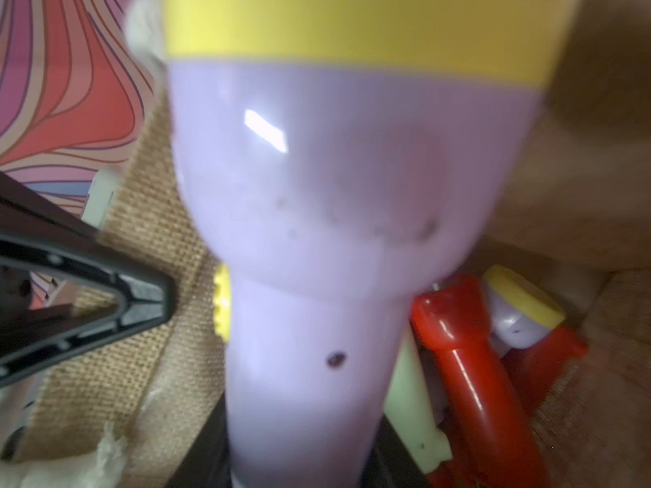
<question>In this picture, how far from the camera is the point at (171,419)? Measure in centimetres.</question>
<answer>10.6 centimetres</answer>
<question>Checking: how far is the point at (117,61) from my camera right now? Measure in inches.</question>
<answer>15.5 inches</answer>
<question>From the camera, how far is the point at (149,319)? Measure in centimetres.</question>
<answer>8.8 centimetres</answer>
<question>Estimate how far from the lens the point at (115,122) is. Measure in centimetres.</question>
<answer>41.9 centimetres</answer>
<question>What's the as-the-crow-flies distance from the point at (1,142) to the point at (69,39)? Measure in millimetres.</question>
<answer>159 millimetres</answer>
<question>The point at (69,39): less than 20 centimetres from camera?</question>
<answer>No</answer>
